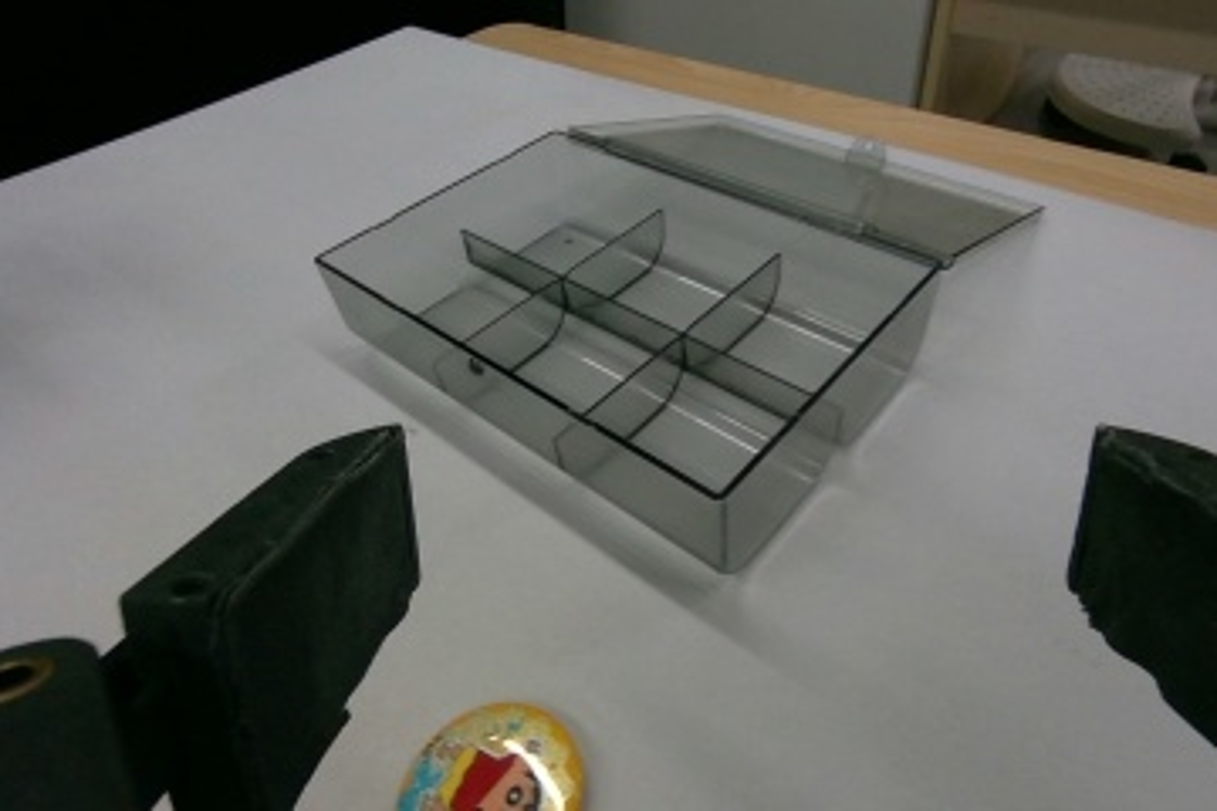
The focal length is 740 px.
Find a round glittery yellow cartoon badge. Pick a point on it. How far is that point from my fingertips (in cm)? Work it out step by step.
Where the fingertips would meet: at (733, 447), depth: about 11.2 cm
Round glittery yellow cartoon badge: at (498, 762), depth: about 16.8 cm
Ahead = object depth - fingertip depth = 16.8 - 11.2 = 5.6 cm
Right of the fingertips: about -4.9 cm
Down from the fingertips: about 7.6 cm
Total distance = sqrt(ahead^2 + right^2 + down^2) = sqrt(5.6^2 + (-4.9)^2 + 7.6^2) = 10.6 cm
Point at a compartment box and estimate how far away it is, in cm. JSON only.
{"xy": [657, 292], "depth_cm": 30.5}
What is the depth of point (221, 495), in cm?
24.1
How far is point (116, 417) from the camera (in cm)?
27.2
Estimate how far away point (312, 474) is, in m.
0.07
